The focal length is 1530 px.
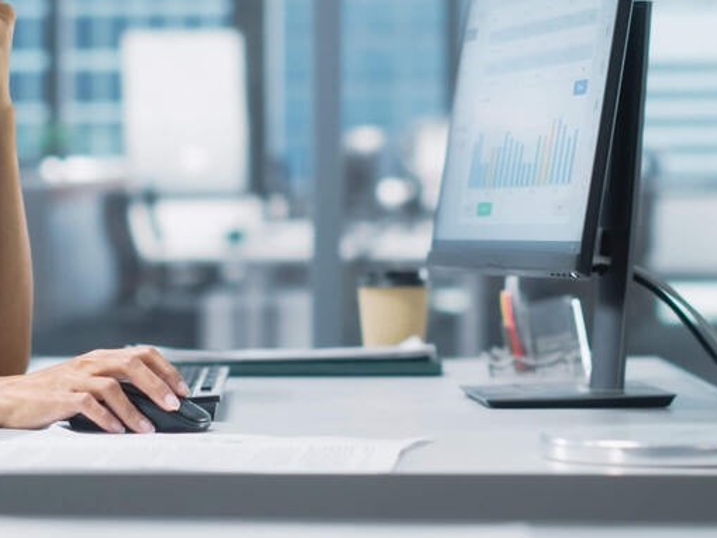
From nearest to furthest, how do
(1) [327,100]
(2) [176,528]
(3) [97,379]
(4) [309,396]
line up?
(2) [176,528] < (3) [97,379] < (4) [309,396] < (1) [327,100]

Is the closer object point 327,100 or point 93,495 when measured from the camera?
point 93,495

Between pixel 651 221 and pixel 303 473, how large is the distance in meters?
2.61

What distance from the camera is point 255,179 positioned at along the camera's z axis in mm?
3619

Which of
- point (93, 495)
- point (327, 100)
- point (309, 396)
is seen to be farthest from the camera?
point (327, 100)

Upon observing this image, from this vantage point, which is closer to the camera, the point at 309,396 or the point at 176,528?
the point at 176,528

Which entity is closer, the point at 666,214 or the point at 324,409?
the point at 324,409

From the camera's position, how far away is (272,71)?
3.58 meters

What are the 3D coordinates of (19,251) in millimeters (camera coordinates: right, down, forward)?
(-451, -22, 2002)

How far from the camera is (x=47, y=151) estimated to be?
357 centimetres

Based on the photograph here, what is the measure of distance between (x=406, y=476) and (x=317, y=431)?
288 mm

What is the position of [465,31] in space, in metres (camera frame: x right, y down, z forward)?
(0.14, -0.30, 1.98)

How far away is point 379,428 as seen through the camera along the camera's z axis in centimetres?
150

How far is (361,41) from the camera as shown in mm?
3568

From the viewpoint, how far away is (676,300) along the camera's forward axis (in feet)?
6.25

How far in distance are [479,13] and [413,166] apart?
66.3 inches

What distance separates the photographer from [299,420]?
1.56 m

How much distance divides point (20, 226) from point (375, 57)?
170 centimetres

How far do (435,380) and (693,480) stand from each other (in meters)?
0.74

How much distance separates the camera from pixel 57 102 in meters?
3.56

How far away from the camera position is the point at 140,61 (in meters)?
3.61

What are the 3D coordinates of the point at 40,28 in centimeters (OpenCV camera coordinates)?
(-75, -57, 355)

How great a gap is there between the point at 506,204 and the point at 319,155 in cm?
182
